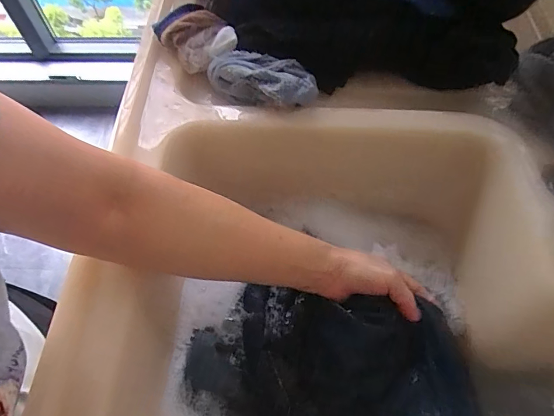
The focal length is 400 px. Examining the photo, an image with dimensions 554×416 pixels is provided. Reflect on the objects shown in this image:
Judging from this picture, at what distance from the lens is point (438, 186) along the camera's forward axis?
469 mm

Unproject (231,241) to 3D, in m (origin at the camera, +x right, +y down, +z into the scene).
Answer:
(-0.039, 0.029, 0.345)

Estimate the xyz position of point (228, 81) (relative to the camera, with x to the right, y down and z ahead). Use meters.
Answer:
(-0.054, -0.141, 0.445)

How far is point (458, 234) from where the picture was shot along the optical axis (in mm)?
494

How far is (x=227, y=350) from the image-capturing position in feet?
1.360

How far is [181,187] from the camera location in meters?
0.320

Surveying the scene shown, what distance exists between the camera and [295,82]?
428 millimetres

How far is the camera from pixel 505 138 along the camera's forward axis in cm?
43.5

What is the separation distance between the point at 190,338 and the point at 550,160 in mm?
424

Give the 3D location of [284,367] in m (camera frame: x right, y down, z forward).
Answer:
(0.007, 0.162, 0.406)

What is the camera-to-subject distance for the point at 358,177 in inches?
19.06

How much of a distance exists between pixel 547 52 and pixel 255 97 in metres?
0.370

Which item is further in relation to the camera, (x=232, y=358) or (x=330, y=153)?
(x=330, y=153)

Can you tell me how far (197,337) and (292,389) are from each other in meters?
0.110

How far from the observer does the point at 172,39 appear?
44.0cm

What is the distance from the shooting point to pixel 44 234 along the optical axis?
0.269 meters

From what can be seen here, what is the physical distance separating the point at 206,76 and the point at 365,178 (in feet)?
0.729

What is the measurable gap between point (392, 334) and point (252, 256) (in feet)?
0.541

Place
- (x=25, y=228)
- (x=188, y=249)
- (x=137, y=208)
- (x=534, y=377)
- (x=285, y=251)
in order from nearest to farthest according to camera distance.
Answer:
(x=25, y=228), (x=137, y=208), (x=188, y=249), (x=285, y=251), (x=534, y=377)

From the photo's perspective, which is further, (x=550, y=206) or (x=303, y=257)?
(x=550, y=206)

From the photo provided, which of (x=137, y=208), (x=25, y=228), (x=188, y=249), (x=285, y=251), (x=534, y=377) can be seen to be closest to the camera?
(x=25, y=228)

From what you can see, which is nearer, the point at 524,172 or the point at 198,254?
the point at 198,254

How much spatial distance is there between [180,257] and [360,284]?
0.180 metres
